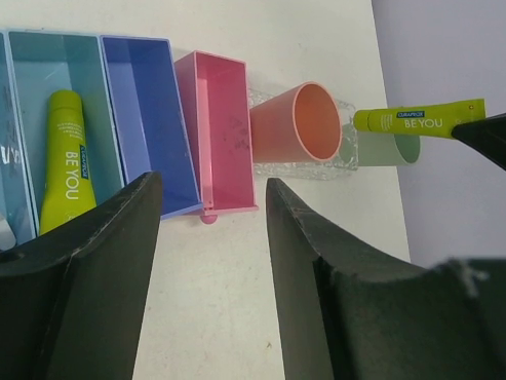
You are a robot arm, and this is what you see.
The fingertips would come level with the orange cup after a forward move of 19.2 cm.
Laterally, the blue bin seen at column 153, row 144 lies away from the gripper tips by 7.4 cm to the left.
For the fingertips to be even with the pink box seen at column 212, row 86, the arm must advance 28.1 cm.
Along the tool axis, the blue bin seen at column 153, row 144 sits beyond the tool tip by 18.3 cm.
